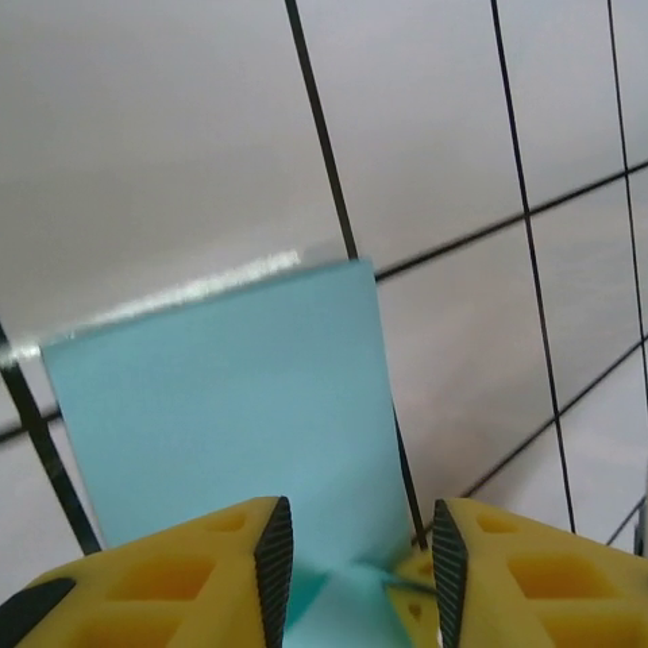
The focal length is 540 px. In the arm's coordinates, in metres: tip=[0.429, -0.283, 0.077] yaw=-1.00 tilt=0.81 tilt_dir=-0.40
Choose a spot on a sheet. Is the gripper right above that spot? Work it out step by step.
Sheet: pixel (224, 407)
Spot straight below the gripper: (201, 445)
Gap right in the image ≈ 0.006 m
Gap up in the image ≈ 0.010 m
Image right, in the arm's axes = (cos(yaw), sin(yaw)) = (cos(-1.00), sin(-1.00)) = (0.540, -0.841)
Image up, in the arm's axes = (-sin(yaw), cos(yaw)) = (0.841, 0.540)
Move = gap right × image right + gap up × image up = 0.006 × (0.540, -0.841) + 0.010 × (0.841, 0.540) = (0.012, 0.000) m
Goal = tip + move = (0.429, -0.283) + (0.012, 0.000) = (0.441, -0.283) m
Length of the move = √(0.012² + 0.000²) = 0.012 m
Lined up (within 0.02 m)? 0.012 < 0.02, so yes
